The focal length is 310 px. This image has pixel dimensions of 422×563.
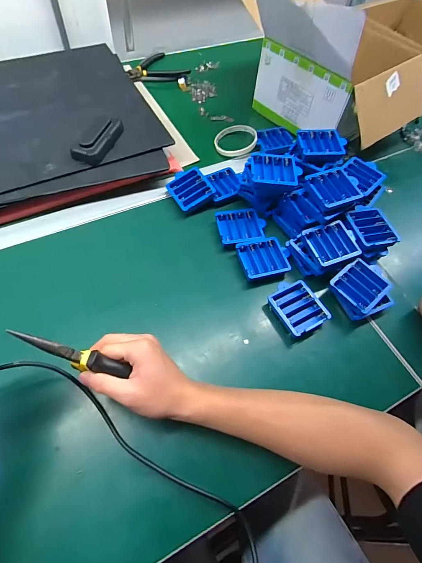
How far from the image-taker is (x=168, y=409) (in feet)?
1.062

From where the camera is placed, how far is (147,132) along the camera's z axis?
55.3 cm

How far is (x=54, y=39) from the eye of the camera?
35.70 inches

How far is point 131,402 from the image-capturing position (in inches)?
12.53

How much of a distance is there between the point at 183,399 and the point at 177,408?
1.1cm

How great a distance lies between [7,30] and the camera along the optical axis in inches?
33.27

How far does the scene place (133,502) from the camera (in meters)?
0.327

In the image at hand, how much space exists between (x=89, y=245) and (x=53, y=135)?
9.31 inches

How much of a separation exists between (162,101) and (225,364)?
0.601 meters

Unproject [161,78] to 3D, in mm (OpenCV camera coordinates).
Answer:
(-113, -466, 721)

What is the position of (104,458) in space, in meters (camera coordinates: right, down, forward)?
(-0.116, 0.193, 0.344)

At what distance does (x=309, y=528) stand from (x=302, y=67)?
0.734m

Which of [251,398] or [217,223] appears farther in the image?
[217,223]

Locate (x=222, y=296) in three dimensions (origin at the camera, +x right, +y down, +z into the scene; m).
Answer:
(0.016, 0.021, 0.453)

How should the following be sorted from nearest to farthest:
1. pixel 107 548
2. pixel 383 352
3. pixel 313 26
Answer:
pixel 107 548 < pixel 383 352 < pixel 313 26

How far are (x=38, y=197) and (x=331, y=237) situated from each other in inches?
17.99

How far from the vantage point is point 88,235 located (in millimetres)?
472

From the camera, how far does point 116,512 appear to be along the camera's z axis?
1.060ft

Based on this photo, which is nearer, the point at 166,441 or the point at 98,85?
the point at 166,441

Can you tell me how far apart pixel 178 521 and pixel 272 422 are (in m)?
0.139

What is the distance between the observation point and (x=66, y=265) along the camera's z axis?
446 millimetres

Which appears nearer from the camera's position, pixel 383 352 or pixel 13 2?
pixel 383 352

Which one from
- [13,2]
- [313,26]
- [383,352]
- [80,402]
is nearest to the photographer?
[80,402]
